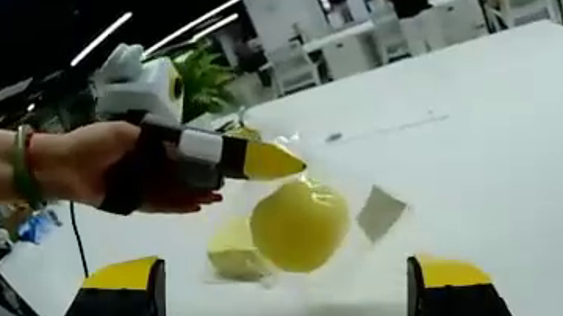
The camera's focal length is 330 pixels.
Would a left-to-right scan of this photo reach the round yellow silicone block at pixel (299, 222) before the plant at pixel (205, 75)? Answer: no
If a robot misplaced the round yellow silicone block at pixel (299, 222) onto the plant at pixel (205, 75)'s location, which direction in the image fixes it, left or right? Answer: right
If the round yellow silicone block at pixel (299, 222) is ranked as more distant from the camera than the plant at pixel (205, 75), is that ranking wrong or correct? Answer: wrong
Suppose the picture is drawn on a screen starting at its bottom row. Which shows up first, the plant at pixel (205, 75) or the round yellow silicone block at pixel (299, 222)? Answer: the round yellow silicone block
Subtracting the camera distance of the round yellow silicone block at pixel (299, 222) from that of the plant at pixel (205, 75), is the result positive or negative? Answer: positive
